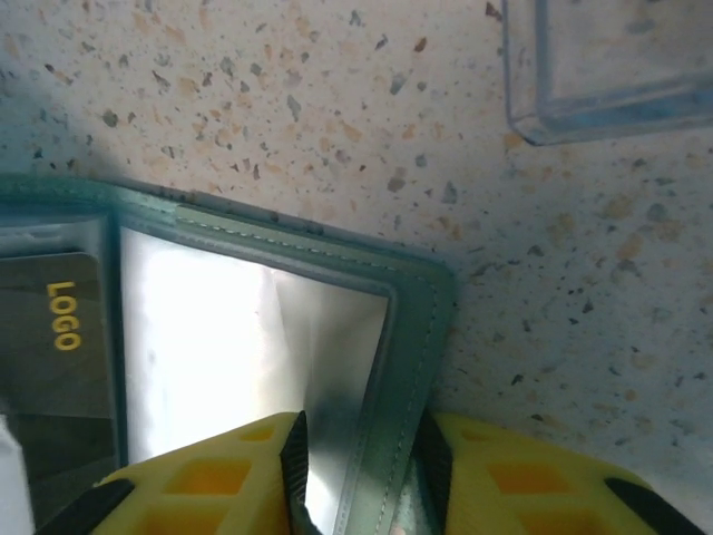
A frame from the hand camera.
foreground pick, the point at [411, 185] vs the point at [308, 466]: The point at [411, 185]
sensor-to-credit cards near [50, 334] distance: 0.095 m
the point at [416, 343] depth from viewpoint: 0.086 m
depth of the point at [361, 122]: 0.078 m
